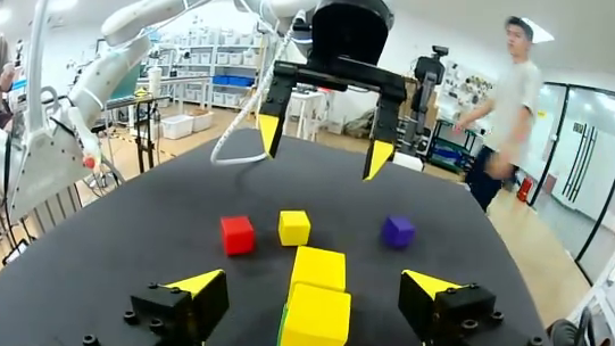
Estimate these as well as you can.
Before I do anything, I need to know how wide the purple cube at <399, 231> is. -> It measures about 4.3 centimeters.
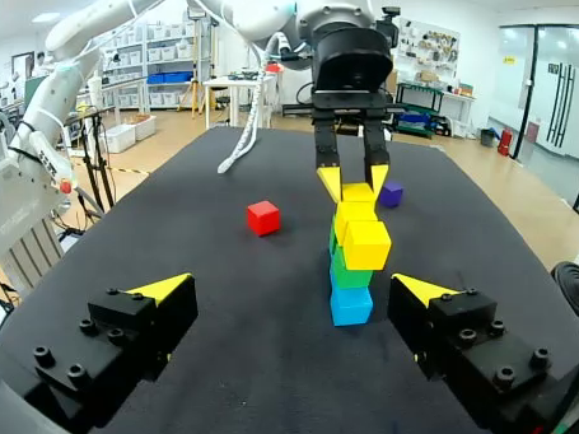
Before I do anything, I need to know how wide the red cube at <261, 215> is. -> It measures about 4.0 centimeters.
